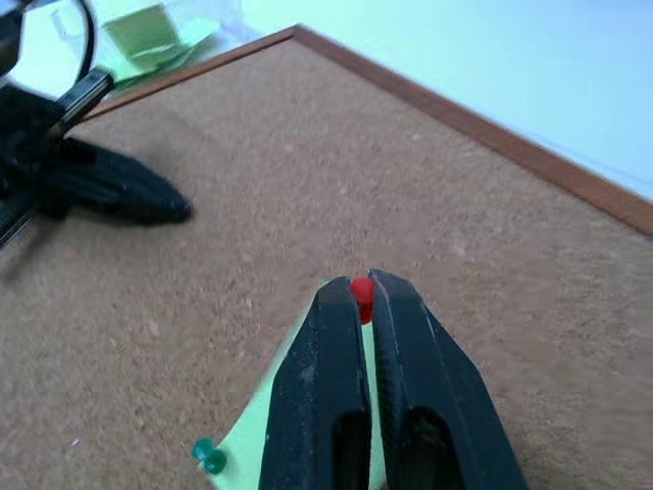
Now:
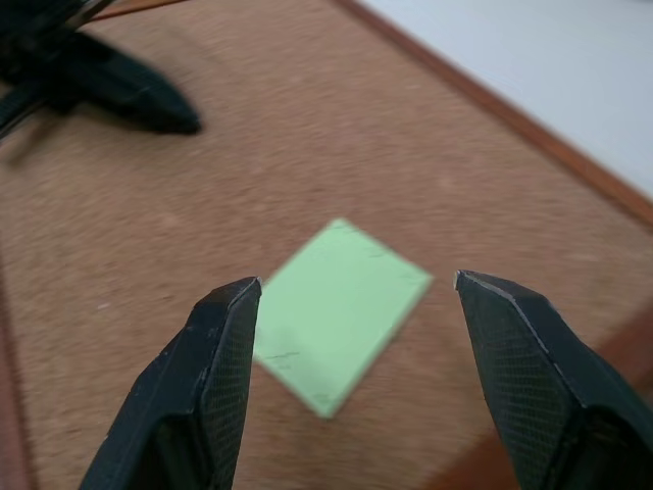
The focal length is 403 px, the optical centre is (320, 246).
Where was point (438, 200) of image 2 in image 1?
[451, 272]
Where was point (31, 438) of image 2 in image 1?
out of view
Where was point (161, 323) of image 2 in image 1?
[134, 460]
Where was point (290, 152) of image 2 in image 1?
[282, 232]
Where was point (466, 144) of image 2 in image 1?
[481, 197]
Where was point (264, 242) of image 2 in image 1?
[252, 346]
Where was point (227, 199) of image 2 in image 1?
[213, 297]
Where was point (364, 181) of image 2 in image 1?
[364, 257]
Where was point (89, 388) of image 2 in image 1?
out of view
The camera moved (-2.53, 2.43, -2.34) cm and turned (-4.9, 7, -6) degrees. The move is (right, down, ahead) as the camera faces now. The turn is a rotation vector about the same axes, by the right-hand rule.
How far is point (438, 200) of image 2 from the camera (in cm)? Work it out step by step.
In image 1: (451, 272)
Lens distortion: small
With the camera's turn undone = (451, 272) rotated by (4.9, -7, 6) degrees = (397, 248)
Shift in y = 248 - 200 = 48 px
Pixels from centre = 248 - 246 = 2 px
Depth = (focal length * move down - pixels from centre * move ahead) / shift = (403 * 2.43 - 2 * (-2.34)) / 48 = (979.29 - (-4.68)) / 48 = 983.97 / 48 = 20.5 cm
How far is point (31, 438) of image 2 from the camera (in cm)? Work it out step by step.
In image 1: out of view, so can't triangulate
Depth by eye: about 13.2 cm
